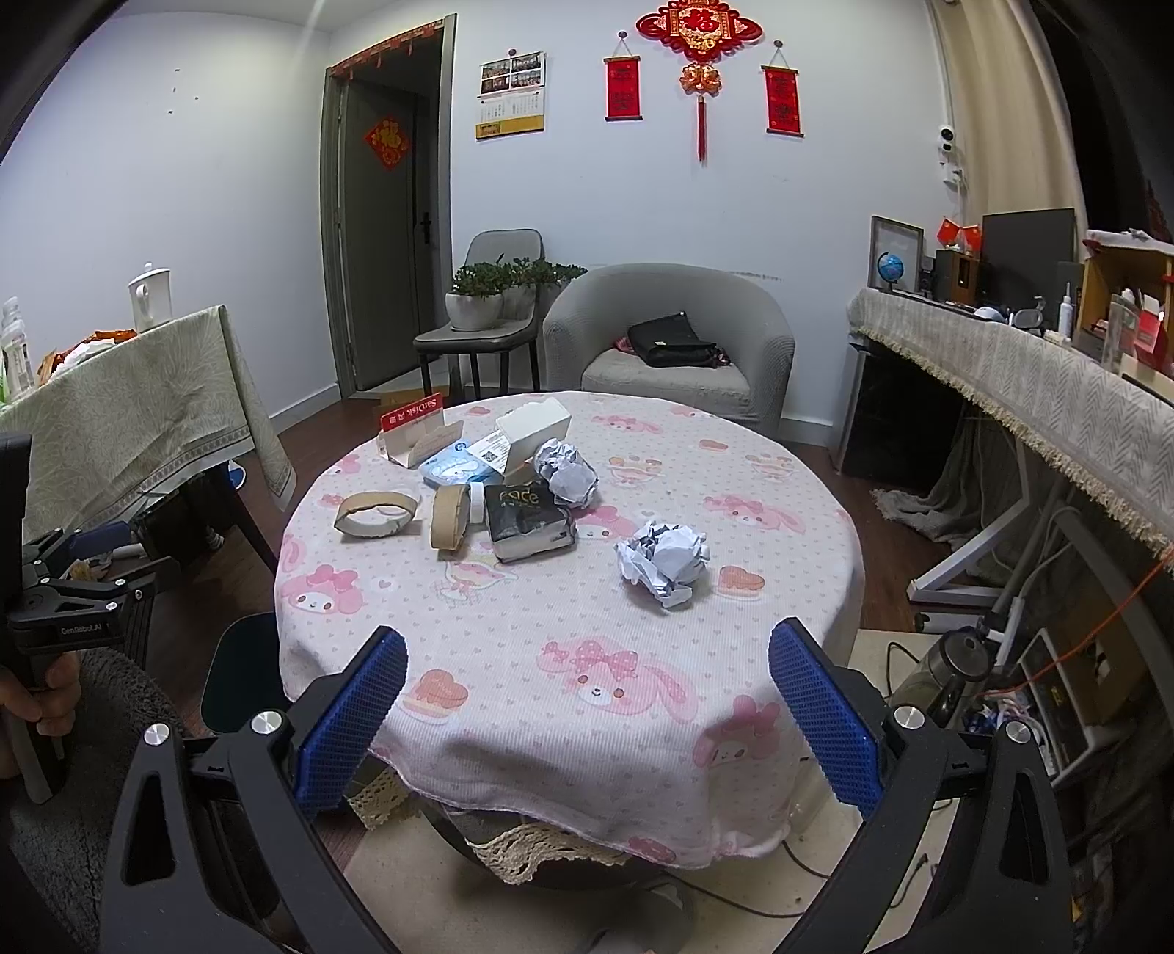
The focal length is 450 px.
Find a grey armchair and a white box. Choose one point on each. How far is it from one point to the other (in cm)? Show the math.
Grey armchair: at (667, 387), depth ~ 120.4 cm
White box: at (534, 426), depth ~ 35.0 cm
Offset across the image ~ 35.9 cm
Depth offset = 120.4 - 35.0 = 85.4 cm
Total distance = sqrt(offset across the image**2 + depth offset**2) = sqrt(35.9**2 + 85.4**2) = 92.6 cm
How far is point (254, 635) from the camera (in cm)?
53.1
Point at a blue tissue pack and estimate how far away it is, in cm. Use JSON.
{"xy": [452, 464], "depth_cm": 37.6}
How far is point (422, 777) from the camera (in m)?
0.177
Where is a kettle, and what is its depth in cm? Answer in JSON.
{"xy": [947, 661], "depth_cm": 50.7}
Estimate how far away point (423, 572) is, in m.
0.283
